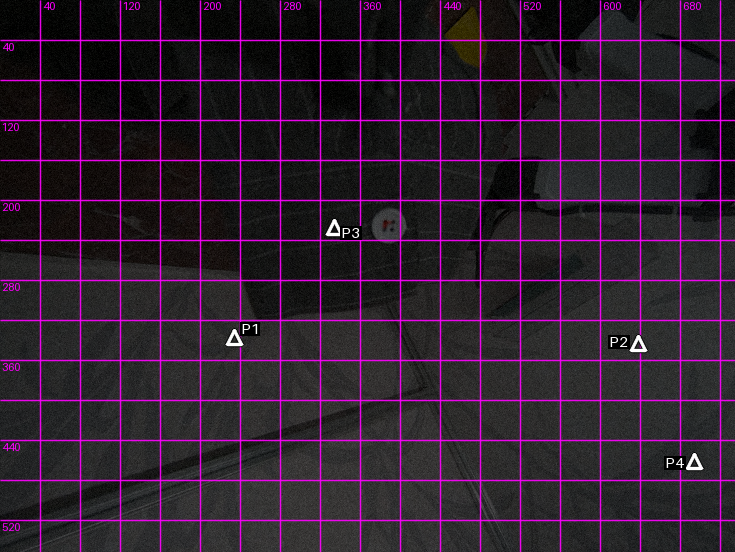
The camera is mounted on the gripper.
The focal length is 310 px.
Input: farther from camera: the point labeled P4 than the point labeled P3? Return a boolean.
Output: True
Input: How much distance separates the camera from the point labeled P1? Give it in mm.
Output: Approximately 698 millimeters.
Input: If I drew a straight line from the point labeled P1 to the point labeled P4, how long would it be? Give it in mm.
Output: Approximately 940 millimeters.
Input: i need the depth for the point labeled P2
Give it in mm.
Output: Approximately 625 millimeters.
